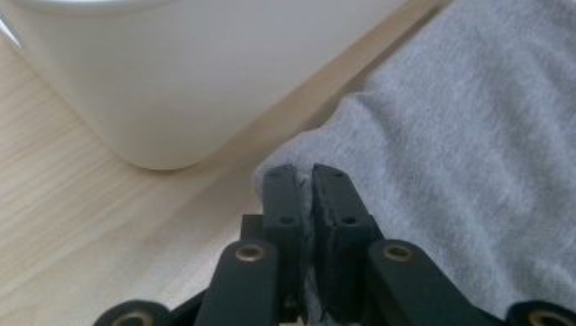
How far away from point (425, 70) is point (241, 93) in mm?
103

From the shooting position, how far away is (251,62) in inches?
5.51

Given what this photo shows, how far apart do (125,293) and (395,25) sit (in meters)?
0.220

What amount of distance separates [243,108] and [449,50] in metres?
0.120

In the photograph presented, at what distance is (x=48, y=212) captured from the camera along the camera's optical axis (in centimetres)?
15.5

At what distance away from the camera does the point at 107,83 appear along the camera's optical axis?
0.356 ft

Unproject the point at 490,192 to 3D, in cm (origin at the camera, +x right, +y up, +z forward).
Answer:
(9.3, -1.3, 17.0)

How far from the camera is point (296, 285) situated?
0.081 metres

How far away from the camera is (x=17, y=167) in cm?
16.5

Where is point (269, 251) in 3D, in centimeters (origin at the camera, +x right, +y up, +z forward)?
(-0.4, -1.8, 7.3)

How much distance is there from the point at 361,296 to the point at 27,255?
0.465 ft

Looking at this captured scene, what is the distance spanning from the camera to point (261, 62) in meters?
0.146

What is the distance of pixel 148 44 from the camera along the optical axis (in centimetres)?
9.8

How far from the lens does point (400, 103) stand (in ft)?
0.597

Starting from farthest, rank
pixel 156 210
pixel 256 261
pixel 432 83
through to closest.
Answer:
pixel 432 83
pixel 156 210
pixel 256 261

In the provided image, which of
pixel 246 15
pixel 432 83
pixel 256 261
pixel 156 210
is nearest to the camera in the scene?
pixel 256 261

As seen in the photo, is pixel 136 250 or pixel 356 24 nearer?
pixel 136 250

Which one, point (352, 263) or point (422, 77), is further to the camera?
point (422, 77)

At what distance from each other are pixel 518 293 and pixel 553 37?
0.496ft

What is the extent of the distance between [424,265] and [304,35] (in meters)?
0.119

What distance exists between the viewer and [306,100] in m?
0.200

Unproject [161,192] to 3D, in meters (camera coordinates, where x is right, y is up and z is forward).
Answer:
(-0.059, -0.014, 0.165)
